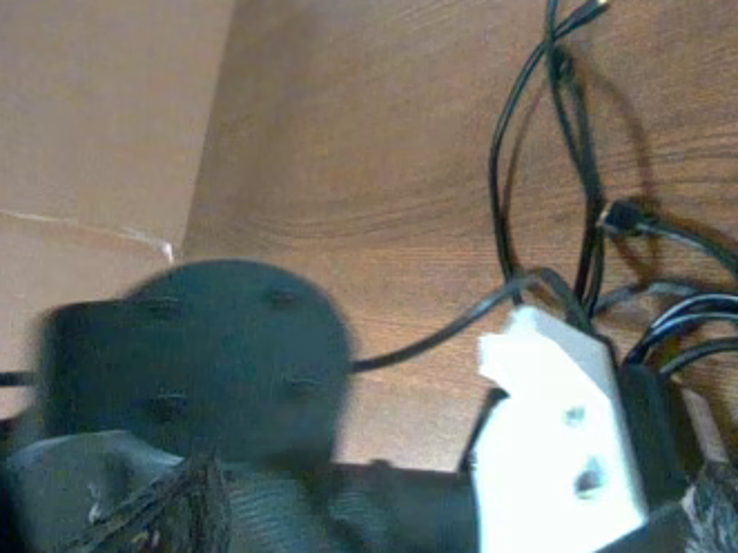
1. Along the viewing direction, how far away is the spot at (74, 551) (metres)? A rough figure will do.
Approx. 0.07 m.
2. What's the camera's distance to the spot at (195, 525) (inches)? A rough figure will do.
Approx. 3 in.
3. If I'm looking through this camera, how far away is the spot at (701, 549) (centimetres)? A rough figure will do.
Approx. 9 cm.
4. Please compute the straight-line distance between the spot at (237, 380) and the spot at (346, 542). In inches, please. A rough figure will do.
Approx. 3 in.
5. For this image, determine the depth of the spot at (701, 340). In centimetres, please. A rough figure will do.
Approx. 30 cm.
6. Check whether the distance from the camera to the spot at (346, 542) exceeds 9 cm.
Yes.
